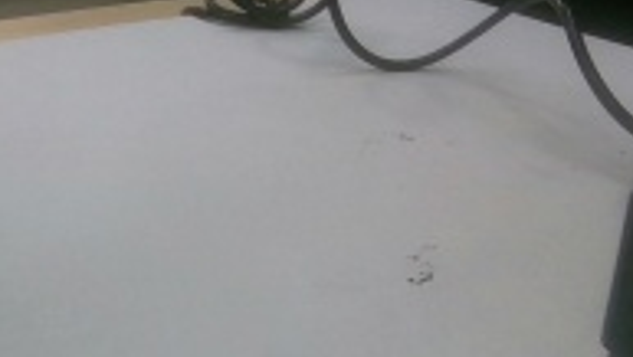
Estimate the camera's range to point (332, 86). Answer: 0.446 m
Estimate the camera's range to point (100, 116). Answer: 0.359 m
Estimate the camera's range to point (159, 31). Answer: 0.491 m
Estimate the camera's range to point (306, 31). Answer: 0.536 m
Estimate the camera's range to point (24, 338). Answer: 0.213 m
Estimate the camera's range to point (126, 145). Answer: 0.336 m
